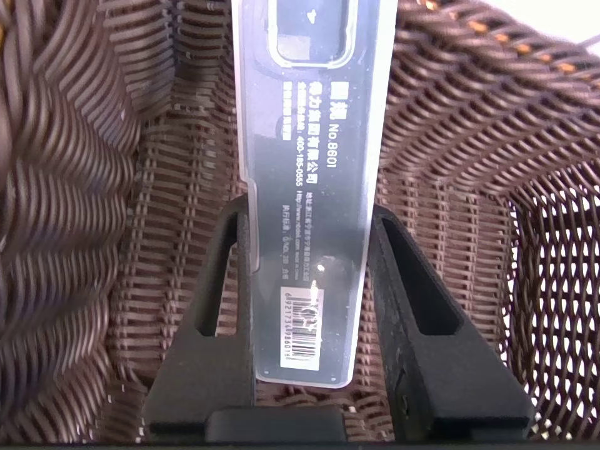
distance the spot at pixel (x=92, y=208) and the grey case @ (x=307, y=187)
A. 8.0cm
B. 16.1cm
A
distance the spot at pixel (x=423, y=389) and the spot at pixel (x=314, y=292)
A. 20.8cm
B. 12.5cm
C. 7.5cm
C
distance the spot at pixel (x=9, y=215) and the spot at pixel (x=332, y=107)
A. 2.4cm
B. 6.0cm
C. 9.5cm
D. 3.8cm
C
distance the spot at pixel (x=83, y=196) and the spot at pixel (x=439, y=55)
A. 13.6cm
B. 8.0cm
A
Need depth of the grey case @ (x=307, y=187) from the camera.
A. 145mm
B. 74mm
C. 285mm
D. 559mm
A
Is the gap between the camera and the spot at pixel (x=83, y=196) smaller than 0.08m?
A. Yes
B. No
B
